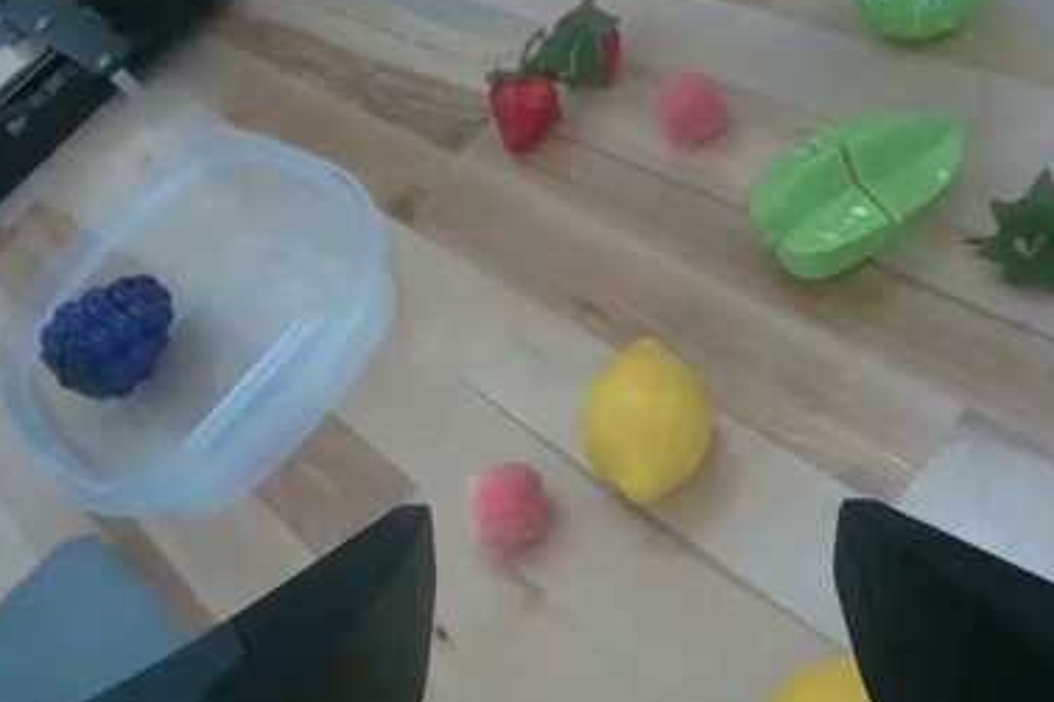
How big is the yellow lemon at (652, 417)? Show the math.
Actual span ≈ 4.4 cm
Edge pixels: (598, 472), (695, 375)
Span in the image = √((695 − 598)² + (472 − 375)²) = 137 px
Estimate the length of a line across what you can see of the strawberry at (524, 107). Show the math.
Actual span ≈ 3.2 cm
Edge pixels: (521, 74), (529, 146)
Span in the image = √((529 − 521)² + (146 − 74)²) = 72 px
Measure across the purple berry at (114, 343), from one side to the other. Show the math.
Actual span ≈ 4.6 cm
Edge pixels: (89, 293), (136, 385)
Span in the image = √((136 − 89)² + (385 − 293)²) = 103 px
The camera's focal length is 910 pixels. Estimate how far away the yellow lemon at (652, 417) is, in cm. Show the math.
Depth = focal length × actual span / span in the image = 910 × 4.4 / 137 = 29.2 cm
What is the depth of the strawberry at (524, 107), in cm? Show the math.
Depth = focal length × actual span / span in the image = 910 × 3.2 / 72 = 40.4 cm
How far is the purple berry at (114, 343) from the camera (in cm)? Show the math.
Depth = focal length × actual span / span in the image = 910 × 4.6 / 103 = 40.6 cm
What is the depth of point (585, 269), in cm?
37.5
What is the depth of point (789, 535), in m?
0.29
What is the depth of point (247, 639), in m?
0.07
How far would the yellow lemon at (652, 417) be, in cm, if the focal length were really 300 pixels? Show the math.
Depth = focal length × actual span / span in the image = 300 × 4.4 / 137 = 9.6 cm
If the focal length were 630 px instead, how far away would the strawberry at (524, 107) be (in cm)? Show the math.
Depth = focal length × actual span / span in the image = 630 × 3.2 / 72 = 28.0 cm
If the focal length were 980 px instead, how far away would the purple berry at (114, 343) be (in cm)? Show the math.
Depth = focal length × actual span / span in the image = 980 × 4.6 / 103 = 43.8 cm
